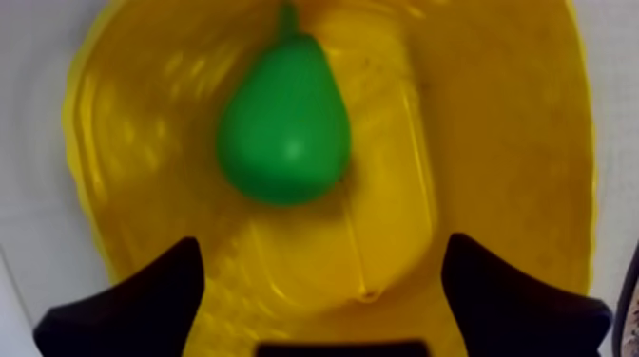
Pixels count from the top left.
depth of point 33,102
Maybe 21.4 centimeters.
What depth does the camera see the green pear at pixel 283,123 at?
Maybe 16.5 centimeters.
Of point 23,341 and the yellow basket at pixel 513,142, which sits deeper in the scene?
The farther one is point 23,341.
Is point 472,40 nearer the camera than point 62,57 is?
Yes
Please report the distance between the lens and point 272,291.
About 23.1 centimeters.
How far is point 186,66 from where the picture was taken?
Depth: 16.5 centimeters.
Guess how far point 28,310 is from the lens.
Close to 26.0 centimeters.
